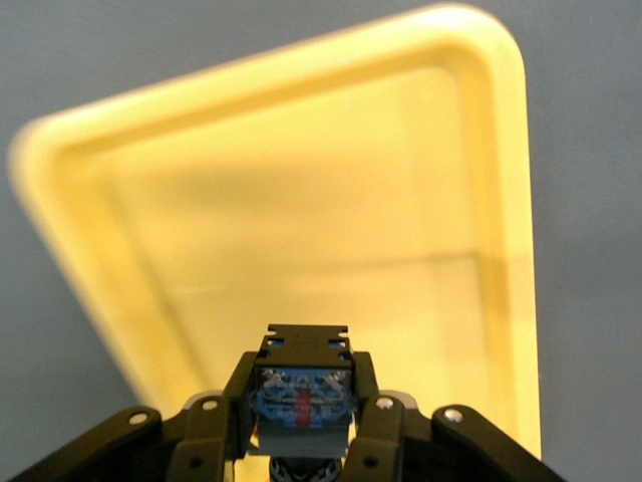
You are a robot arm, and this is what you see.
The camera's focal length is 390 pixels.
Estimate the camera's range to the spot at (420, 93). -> The spot at (420, 93) sits about 20.7cm away.
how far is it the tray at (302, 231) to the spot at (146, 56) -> The distance is about 13.0cm.
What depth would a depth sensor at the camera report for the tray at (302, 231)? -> The camera is 24.3cm from the tray at (302, 231).
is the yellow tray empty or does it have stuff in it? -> The yellow tray looks empty.
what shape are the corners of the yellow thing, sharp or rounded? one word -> Rounded
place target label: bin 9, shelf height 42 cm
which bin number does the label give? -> Bin 9
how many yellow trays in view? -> There is one yellow tray.
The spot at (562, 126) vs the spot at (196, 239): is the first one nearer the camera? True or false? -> true
